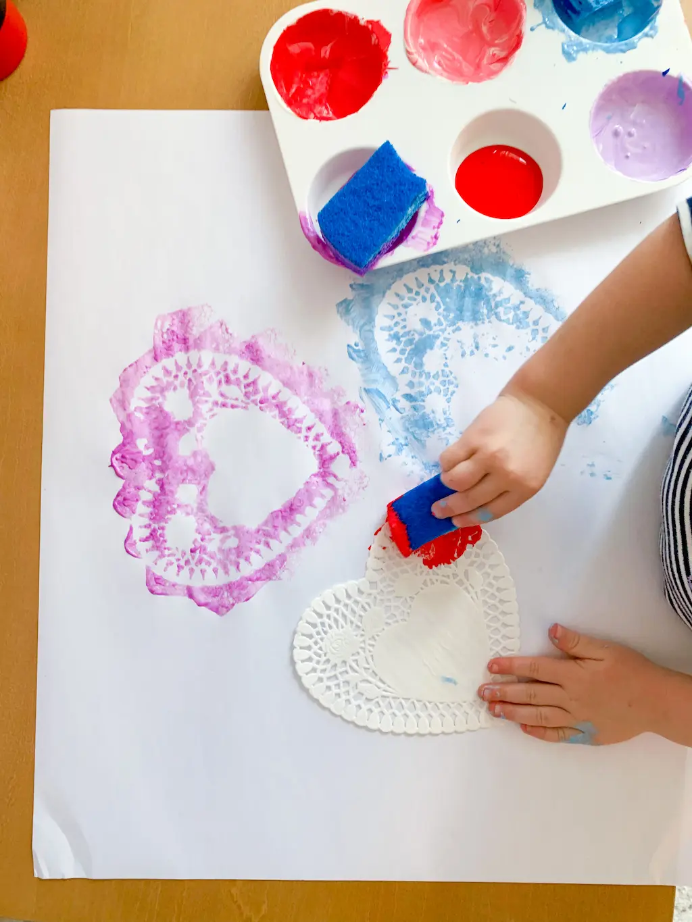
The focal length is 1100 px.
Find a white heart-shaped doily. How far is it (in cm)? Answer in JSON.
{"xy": [409, 639], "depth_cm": 66.4}
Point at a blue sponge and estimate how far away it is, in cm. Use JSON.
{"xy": [372, 209], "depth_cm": 65.1}
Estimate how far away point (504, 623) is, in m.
0.67
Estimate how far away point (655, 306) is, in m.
0.57
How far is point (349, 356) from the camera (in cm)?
68.0
